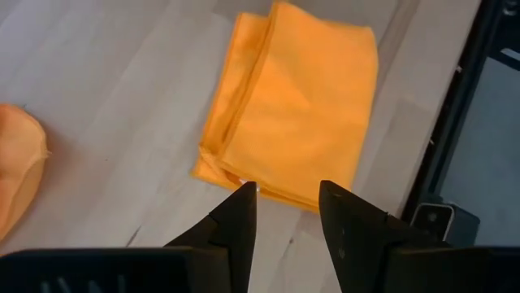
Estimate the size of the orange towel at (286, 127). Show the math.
True size ~ 19.0 cm
Opposite edges: (266, 195), (318, 20)
Size in the image = sqrt((318 - 266)**2 + (195 - 20)**2) = 183 px
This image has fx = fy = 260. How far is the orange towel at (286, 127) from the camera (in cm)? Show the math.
Depth = focal length * true size / size in the image = 260 * 19.0 / 183 = 27.0 cm
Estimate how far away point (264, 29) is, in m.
0.287
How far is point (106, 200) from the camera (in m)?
0.254
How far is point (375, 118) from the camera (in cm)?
29.2
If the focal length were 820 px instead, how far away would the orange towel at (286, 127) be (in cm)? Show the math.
Depth = focal length * true size / size in the image = 820 * 19.0 / 183 = 85.1 cm
